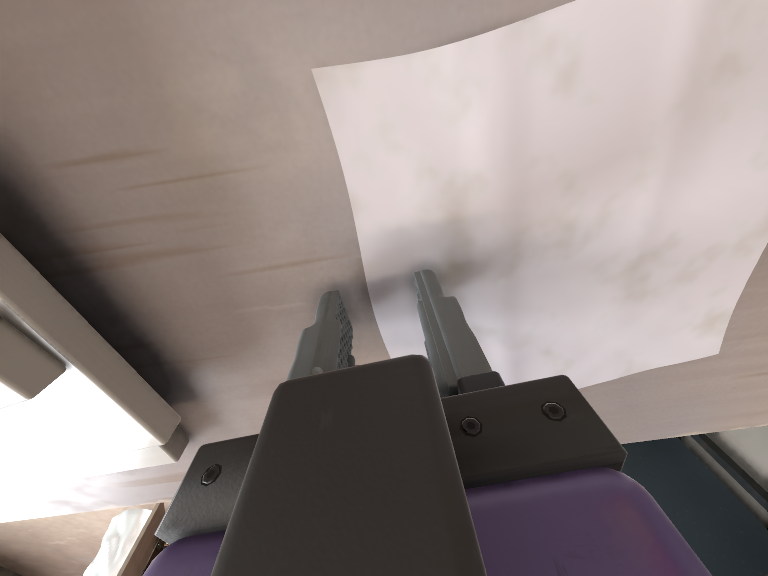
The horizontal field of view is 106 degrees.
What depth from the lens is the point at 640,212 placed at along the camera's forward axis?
0.15 metres

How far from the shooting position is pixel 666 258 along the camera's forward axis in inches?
6.37

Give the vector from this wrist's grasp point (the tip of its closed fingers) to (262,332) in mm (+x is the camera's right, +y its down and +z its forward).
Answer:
(-72, 19, 16)

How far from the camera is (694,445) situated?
113.2cm

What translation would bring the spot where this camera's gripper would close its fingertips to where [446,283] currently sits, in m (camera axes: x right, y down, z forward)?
(0.036, -0.010, 0.004)

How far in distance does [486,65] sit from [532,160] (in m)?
0.04

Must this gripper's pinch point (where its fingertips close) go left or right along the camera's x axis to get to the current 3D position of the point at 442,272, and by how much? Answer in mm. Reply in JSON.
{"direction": "right", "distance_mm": 33}

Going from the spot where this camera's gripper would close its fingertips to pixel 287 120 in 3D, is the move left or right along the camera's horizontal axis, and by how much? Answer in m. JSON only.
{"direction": "left", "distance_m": 0.039}

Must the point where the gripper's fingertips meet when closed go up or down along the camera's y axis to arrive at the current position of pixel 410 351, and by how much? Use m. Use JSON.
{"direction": "down", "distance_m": 0.034}

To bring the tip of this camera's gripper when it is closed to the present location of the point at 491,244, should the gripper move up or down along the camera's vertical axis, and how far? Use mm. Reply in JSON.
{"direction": "up", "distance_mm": 30}

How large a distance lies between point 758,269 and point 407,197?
0.702ft

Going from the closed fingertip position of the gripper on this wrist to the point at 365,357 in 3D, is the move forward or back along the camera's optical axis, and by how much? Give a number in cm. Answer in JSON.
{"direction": "forward", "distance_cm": 3.1}

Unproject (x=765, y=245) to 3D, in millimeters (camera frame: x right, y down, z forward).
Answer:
(213, -24, 161)

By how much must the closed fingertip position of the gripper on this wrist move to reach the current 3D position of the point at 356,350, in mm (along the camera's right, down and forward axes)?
(-16, 33, 27)

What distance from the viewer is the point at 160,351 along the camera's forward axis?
17.8 cm

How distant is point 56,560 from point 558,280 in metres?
3.60

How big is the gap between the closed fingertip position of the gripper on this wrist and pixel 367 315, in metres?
0.02

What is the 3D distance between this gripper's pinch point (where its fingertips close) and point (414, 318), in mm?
27

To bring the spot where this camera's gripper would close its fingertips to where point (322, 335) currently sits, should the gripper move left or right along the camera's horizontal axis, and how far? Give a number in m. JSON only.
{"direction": "left", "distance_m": 0.024}

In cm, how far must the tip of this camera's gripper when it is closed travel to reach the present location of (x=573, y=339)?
13.2
